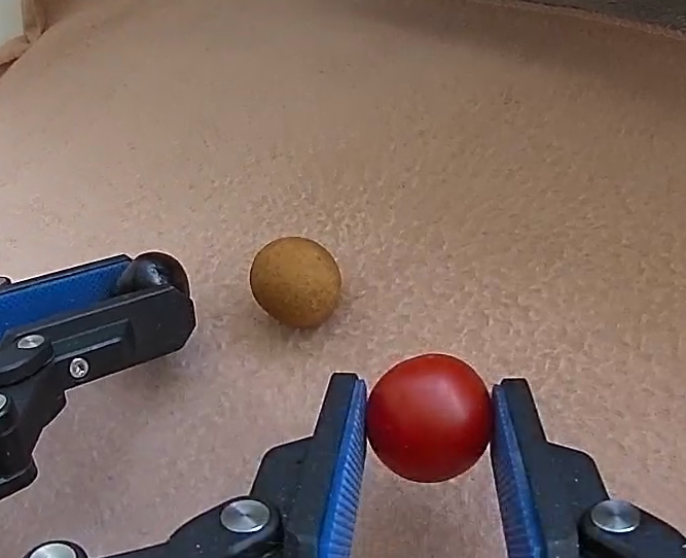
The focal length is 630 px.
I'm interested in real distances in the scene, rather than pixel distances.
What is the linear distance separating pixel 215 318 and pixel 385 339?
56mm

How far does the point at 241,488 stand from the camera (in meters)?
0.163

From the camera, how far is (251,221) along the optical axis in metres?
0.214

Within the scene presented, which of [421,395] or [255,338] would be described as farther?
[255,338]

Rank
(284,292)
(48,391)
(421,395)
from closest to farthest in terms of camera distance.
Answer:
1. (421,395)
2. (48,391)
3. (284,292)

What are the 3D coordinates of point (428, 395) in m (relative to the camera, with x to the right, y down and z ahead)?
(0.015, 0.021, 0.114)

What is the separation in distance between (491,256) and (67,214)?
173 millimetres

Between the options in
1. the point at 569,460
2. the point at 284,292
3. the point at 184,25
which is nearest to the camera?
the point at 569,460

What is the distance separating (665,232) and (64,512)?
198 mm

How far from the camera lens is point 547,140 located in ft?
0.641

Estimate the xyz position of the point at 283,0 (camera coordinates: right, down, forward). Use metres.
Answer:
(-0.031, -0.133, 0.284)

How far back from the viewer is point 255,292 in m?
0.181

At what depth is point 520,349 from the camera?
0.528ft

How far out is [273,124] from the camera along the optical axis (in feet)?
0.779

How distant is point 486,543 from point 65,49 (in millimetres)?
336

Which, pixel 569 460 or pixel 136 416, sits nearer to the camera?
pixel 569 460

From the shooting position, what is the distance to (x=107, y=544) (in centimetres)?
16.4

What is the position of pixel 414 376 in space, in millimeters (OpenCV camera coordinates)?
(13, 18, 117)

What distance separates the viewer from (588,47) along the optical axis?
206 mm

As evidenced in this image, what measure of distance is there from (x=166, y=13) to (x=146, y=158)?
0.370ft

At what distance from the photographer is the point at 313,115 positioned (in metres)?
0.232

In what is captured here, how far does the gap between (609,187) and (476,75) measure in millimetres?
70

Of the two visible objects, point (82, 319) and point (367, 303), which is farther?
point (367, 303)
